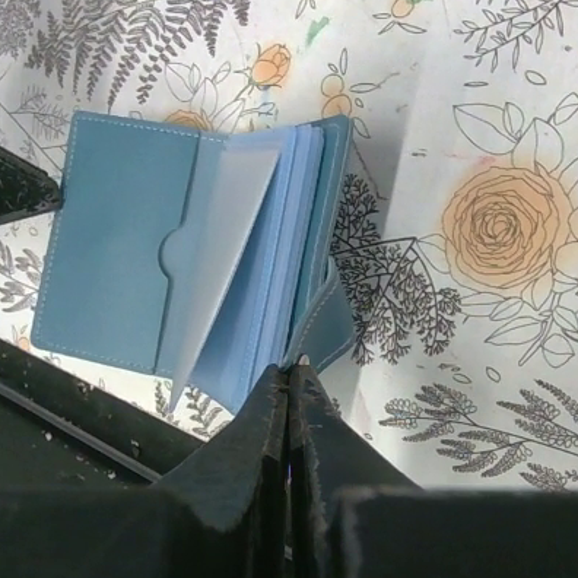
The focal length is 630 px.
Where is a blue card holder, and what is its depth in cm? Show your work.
Location: (172, 187)
Edge pixels: (191, 382), (195, 129)
Size in pixels = sqrt((195 - 191)^2 + (382 - 129)^2) = 253 px
Actual size: about 10.2 cm
Depth = focal length * actual size / size in pixels = 630 * 10.2 / 253 = 25.4 cm
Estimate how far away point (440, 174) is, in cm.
21.1
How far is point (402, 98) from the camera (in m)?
0.221
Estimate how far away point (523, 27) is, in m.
0.199
